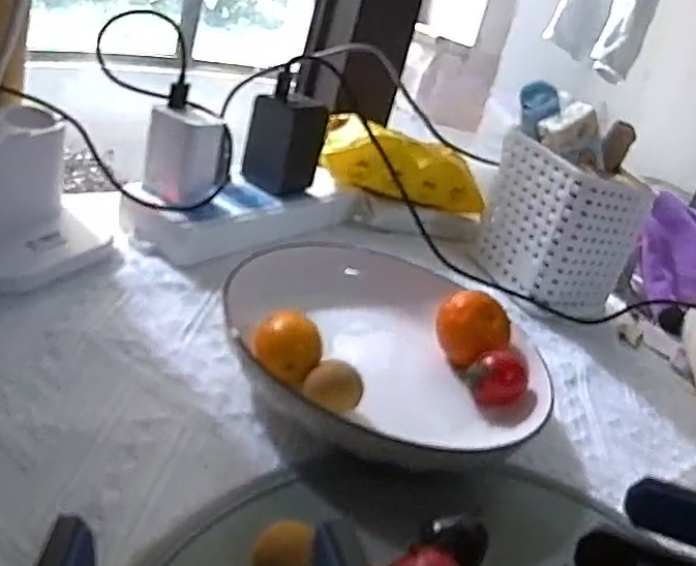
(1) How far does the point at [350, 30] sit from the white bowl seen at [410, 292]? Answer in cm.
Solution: 25.7 centimetres
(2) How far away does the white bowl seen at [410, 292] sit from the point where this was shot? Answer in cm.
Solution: 39.4 centimetres
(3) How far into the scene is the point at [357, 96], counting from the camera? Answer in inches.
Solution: 21.6 inches
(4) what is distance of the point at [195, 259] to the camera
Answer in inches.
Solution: 14.8 inches
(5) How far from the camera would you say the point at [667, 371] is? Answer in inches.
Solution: 18.0 inches
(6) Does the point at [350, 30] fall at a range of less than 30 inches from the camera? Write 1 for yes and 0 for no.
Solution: 1
